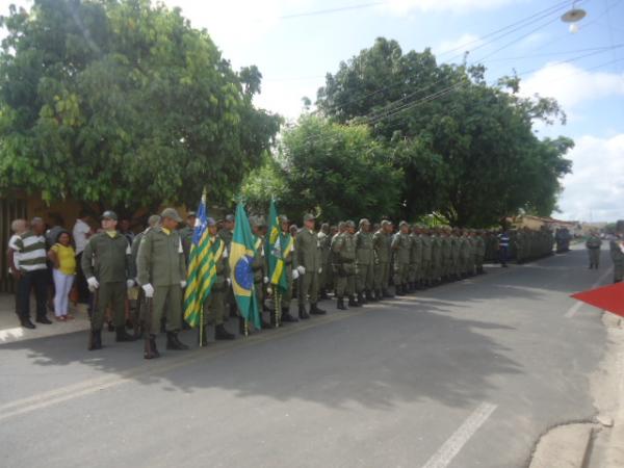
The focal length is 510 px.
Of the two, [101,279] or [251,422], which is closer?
[251,422]

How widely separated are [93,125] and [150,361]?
188 inches

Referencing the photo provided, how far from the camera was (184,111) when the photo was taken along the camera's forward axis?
9.94 meters

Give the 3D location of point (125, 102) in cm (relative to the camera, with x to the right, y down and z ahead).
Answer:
(-335, -236, 921)

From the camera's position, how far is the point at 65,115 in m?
8.95

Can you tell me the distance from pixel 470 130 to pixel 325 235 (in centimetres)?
1249

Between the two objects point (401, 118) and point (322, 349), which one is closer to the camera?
point (322, 349)

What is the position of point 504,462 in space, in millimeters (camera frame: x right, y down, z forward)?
(1442, 1706, 3836)

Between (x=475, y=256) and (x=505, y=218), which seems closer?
(x=475, y=256)

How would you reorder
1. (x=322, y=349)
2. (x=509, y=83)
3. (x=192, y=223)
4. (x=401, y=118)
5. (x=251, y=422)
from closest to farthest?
1. (x=251, y=422)
2. (x=322, y=349)
3. (x=192, y=223)
4. (x=401, y=118)
5. (x=509, y=83)

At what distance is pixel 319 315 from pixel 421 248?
18.2 feet

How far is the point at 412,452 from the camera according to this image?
3922 mm

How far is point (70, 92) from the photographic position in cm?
906

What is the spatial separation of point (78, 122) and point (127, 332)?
381 cm

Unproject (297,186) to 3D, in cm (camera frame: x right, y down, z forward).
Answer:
(-47, -158, 1719)

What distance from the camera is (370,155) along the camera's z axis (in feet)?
60.0

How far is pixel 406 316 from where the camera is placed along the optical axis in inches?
392

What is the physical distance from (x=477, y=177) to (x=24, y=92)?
1916 centimetres

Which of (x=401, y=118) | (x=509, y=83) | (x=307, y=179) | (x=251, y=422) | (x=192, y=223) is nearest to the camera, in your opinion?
(x=251, y=422)

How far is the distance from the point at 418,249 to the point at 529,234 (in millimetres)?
15989

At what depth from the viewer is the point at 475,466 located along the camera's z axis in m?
3.74

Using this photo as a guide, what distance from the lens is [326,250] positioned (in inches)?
510

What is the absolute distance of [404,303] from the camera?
39.3 ft
